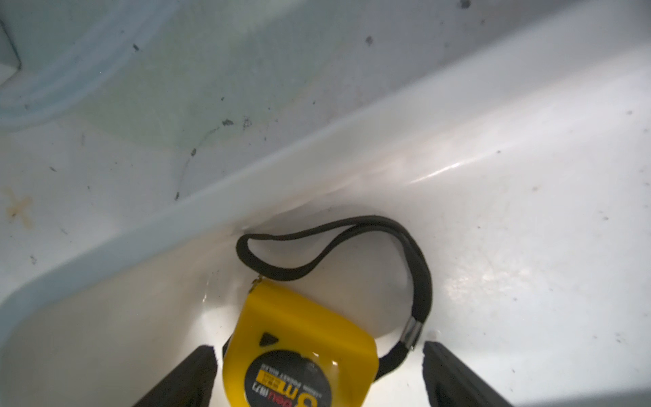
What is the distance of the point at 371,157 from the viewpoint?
0.087 m

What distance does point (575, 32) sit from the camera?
0.225 ft

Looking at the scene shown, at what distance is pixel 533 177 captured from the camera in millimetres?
78

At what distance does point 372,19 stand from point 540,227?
9.0 centimetres

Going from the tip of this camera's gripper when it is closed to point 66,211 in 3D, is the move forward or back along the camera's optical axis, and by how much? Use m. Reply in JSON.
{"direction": "forward", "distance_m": 0.026}

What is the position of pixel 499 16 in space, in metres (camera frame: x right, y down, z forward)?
(0.056, -0.059, 0.071)

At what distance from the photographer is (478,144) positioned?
0.261ft

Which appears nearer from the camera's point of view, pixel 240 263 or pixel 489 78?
pixel 489 78

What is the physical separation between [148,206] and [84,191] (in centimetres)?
3.8

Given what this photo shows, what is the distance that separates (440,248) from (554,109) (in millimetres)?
55

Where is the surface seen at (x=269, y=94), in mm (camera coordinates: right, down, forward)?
(-19, -45, 89)

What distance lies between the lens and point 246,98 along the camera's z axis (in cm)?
9.1

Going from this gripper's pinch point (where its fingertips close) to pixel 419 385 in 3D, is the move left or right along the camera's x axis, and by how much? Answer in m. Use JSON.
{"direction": "right", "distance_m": 0.046}

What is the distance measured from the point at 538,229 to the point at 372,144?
66mm

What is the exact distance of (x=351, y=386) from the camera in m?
0.086

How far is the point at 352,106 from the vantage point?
84 millimetres

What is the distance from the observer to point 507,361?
9.5 cm

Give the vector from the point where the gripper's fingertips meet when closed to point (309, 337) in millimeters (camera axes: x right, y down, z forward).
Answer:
(-3, -8, -8)

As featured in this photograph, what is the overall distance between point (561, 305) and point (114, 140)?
7.85 inches

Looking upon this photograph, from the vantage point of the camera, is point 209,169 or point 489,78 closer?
point 489,78

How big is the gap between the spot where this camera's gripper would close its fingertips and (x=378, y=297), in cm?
3.2

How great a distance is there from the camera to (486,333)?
94 mm

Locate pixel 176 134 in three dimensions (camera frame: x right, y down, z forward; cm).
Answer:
(-6.2, -3.4, 10.0)

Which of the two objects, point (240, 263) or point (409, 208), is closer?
point (409, 208)
